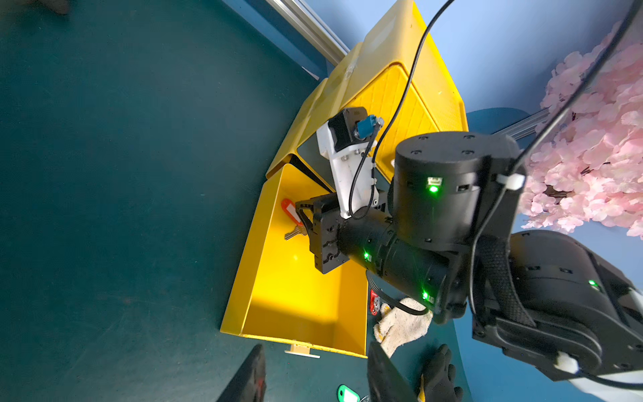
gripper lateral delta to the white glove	right 160 mm
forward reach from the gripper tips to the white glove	235 mm
